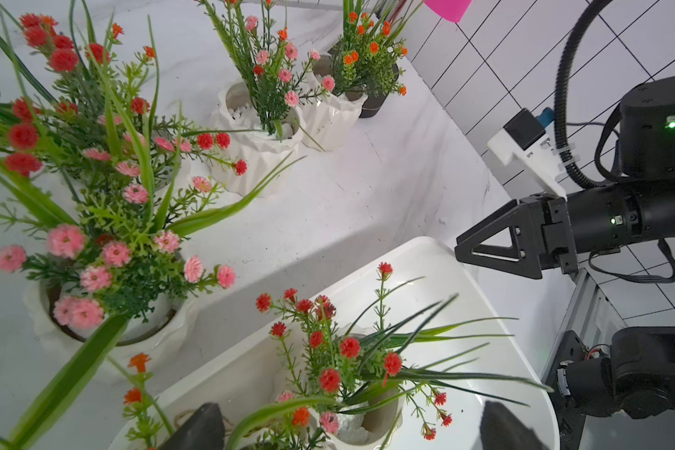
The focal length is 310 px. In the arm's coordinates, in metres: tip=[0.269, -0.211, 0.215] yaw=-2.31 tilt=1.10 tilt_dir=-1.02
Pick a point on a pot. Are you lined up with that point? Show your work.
Pot: at (255, 147)
Going straight down, the gripper lands at: (277, 427)
Offset right in the image ≈ -0.028 m
Offset up in the image ≈ 0.212 m
Image right, in the arm's axes = (cos(yaw), sin(yaw)) = (cos(-2.31), sin(-2.31)) = (-0.674, -0.739)
Image up, in the arm's axes = (-sin(yaw), cos(yaw)) = (0.739, -0.674)
Move = offset right · image right + offset up · image up = -0.028 · (-0.674, -0.739) + 0.212 · (0.739, -0.674) = (0.176, -0.122) m
New position = tip + move = (0.269, -0.211) + (0.176, -0.122) = (0.445, -0.333) m
Length of the move = √(0.176² + (-0.122)²) = 0.214 m
Lined up (within 0.02 m)? 0.214 ≥ 0.02, so no
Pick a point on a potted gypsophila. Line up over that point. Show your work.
Potted gypsophila: at (258, 103)
Going straight down, the gripper lands at: (277, 427)
Offset right in the image ≈ -0.036 m
Offset up in the image ≈ 0.234 m
Image right, in the arm's axes = (cos(yaw), sin(yaw)) = (cos(-2.31), sin(-2.31)) = (-0.674, -0.739)
Image up, in the arm's axes = (-sin(yaw), cos(yaw)) = (0.739, -0.674)
Move = offset right · image right + offset up · image up = -0.036 · (-0.674, -0.739) + 0.234 · (0.739, -0.674) = (0.197, -0.131) m
New position = tip + move = (0.269, -0.211) + (0.197, -0.131) = (0.466, -0.342) m
Length of the move = √(0.197² + (-0.131)²) = 0.237 m
Lined up already (within 0.02 m)? 0.237 ≥ 0.02, so no
